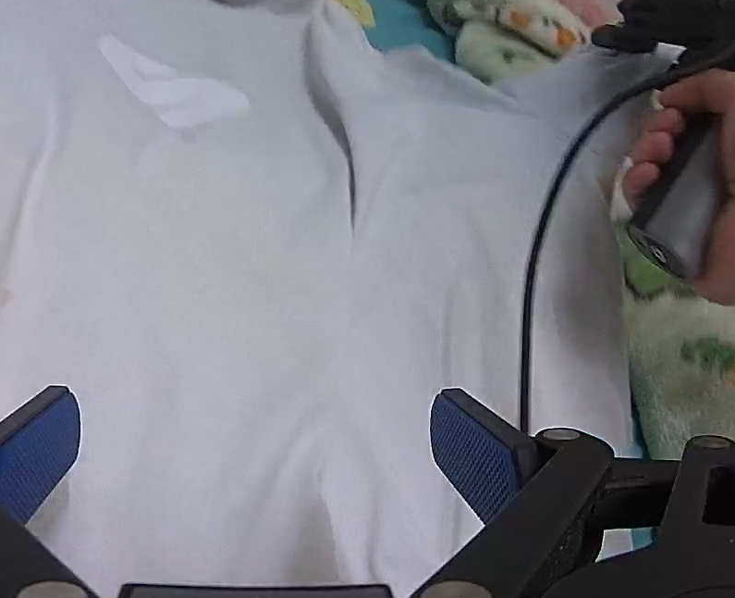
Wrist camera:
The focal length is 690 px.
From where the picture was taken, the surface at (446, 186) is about 48 centimeters away.
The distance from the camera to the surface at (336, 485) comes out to 27 centimeters.
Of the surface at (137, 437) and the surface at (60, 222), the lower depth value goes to the surface at (137, 437).
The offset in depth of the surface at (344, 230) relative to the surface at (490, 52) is -30 centimeters.
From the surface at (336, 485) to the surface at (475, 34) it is 59 centimeters.
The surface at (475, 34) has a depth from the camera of 72 centimeters.
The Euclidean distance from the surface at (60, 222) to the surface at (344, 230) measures 17 centimeters.
